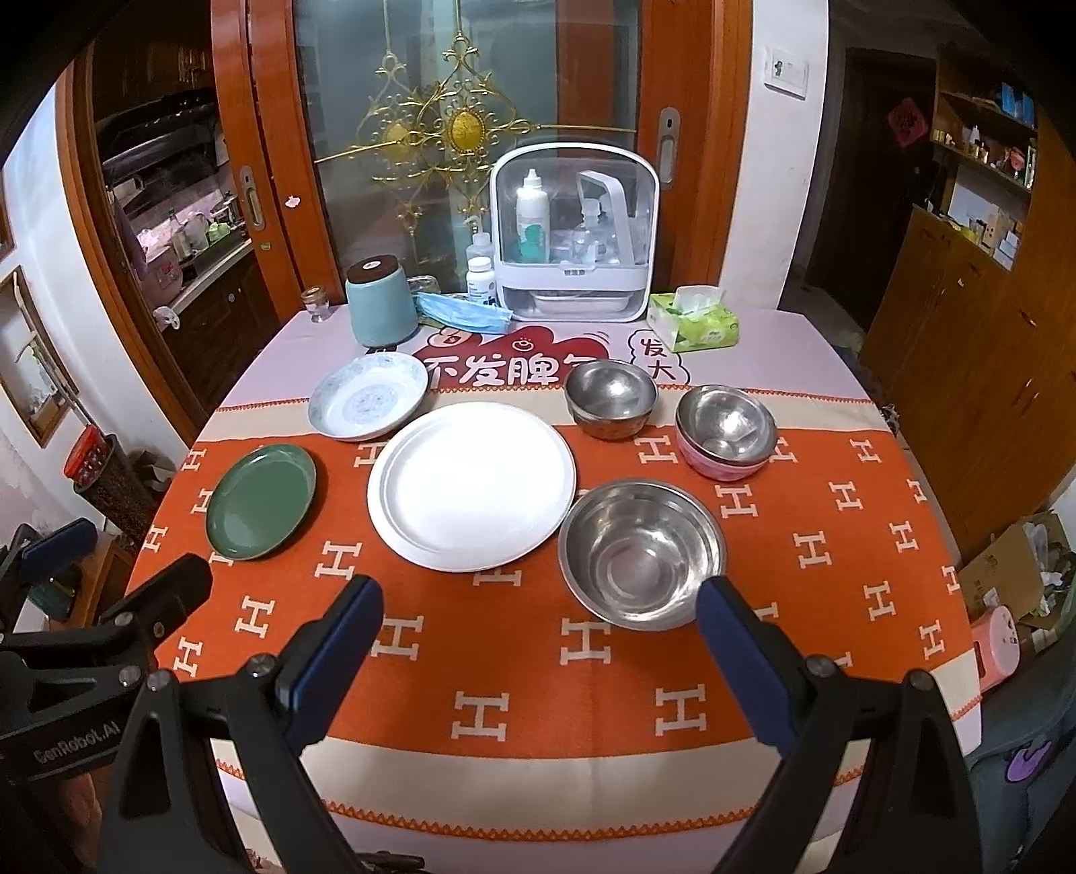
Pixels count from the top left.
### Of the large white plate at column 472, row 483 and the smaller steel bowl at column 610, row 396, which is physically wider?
The large white plate

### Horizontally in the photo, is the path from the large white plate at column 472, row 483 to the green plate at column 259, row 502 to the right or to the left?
Left

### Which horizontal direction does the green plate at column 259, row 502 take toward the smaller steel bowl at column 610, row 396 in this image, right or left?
Right

